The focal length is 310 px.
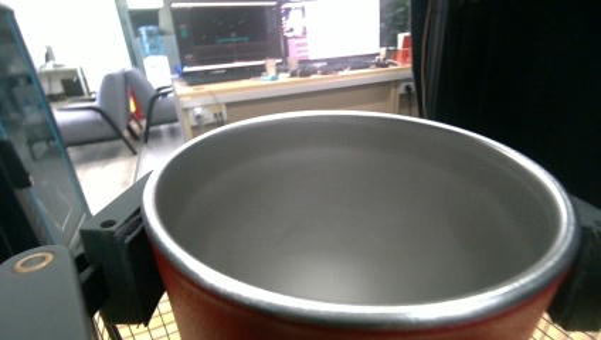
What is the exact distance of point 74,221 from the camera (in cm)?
151.3

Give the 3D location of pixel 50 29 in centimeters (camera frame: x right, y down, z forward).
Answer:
(-270.0, -152.5, 329.3)

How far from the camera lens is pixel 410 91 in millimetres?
1750

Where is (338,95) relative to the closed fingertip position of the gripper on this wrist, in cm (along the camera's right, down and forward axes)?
(19.4, -41.0, 157.0)

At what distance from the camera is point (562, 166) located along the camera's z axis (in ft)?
3.427

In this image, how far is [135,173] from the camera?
2.462m

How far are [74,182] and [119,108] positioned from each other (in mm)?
1374

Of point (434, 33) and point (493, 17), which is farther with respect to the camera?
point (434, 33)

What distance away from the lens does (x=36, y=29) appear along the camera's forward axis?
3250 mm

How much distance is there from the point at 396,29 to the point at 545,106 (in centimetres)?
119.5

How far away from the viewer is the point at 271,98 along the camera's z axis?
153.8cm

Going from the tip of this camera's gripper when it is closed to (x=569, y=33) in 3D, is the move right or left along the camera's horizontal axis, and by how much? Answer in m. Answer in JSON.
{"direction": "right", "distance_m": 0.842}

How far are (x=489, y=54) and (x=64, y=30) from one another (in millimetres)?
4101

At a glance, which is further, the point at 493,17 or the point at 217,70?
the point at 217,70

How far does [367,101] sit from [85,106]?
2.355 m

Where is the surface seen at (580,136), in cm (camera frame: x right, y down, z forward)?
(90.1, -10.8, 98.4)

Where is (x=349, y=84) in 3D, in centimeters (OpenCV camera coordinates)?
(26.5, -46.9, 167.8)

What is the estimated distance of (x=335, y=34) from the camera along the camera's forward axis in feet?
6.388

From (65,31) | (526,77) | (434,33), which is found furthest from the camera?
(65,31)

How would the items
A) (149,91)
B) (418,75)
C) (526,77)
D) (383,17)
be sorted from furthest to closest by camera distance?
(149,91) > (383,17) > (418,75) > (526,77)

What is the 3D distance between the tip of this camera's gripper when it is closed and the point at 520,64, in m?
1.359

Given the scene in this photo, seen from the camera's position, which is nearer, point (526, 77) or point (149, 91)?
point (526, 77)

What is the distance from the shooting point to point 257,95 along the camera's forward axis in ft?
4.922

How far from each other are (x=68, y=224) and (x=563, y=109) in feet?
6.824

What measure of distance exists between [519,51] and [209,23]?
144.0cm

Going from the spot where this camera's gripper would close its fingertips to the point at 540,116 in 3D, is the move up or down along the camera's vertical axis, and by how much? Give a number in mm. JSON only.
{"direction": "up", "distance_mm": 194}

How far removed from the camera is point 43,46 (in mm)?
3313
